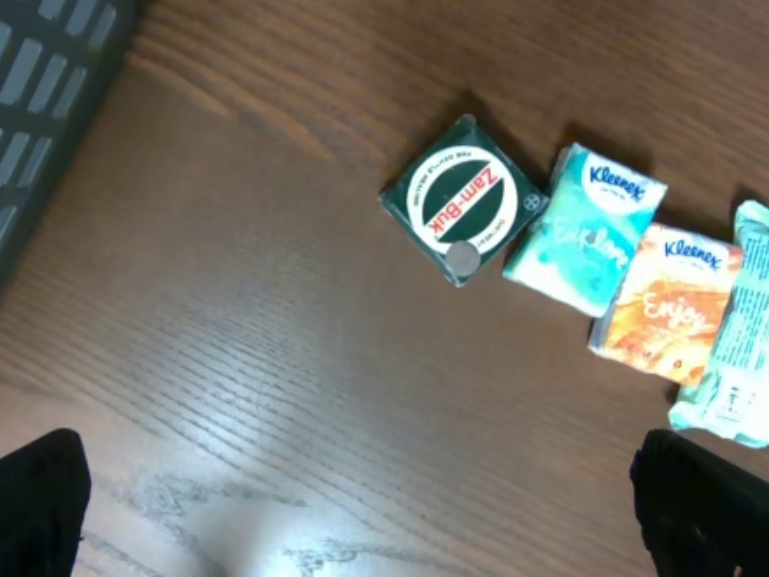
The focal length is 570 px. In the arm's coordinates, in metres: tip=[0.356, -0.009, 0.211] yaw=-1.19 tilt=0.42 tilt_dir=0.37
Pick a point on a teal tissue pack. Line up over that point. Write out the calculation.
Teal tissue pack: pixel (573, 255)
Spot straight below the gripper: (348, 310)
Offset right in the picture: about 0.110 m
Offset up in the picture: about 0.032 m
Picture right, in the arm's axes = (cos(yaw), sin(yaw)) = (cos(-1.19), sin(-1.19)) = (0.372, -0.928)
Picture up, in the arm's axes = (-sin(yaw), cos(yaw)) = (0.928, 0.372)
Move = offset right * picture right + offset up * picture up = 0.110 * (0.372, -0.928) + 0.032 * (0.928, 0.372) = (0.071, -0.090) m
Goal = tip + move = (0.356, -0.009) + (0.071, -0.090) = (0.427, -0.099) m
Distance to move = sqrt(0.071^2 + (-0.090)^2) = 0.115 m
Already lined up (within 0.02 m)? 0.115 >= 0.02, so no
